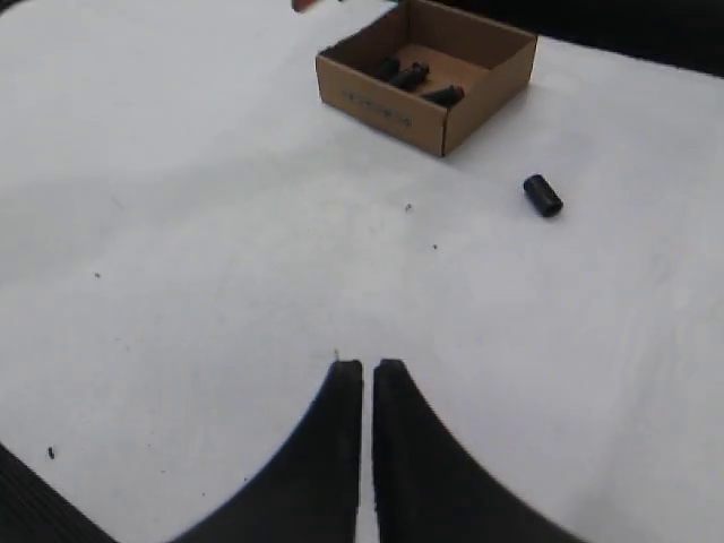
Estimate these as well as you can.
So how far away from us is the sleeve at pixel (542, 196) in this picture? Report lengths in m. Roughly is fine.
roughly 0.43 m
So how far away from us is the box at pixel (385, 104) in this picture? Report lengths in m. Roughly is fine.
roughly 0.49 m
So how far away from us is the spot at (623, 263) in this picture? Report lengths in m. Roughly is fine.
roughly 0.40 m
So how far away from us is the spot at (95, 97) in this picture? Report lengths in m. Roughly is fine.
roughly 0.58 m
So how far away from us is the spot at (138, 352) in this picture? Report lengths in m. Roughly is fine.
roughly 0.37 m
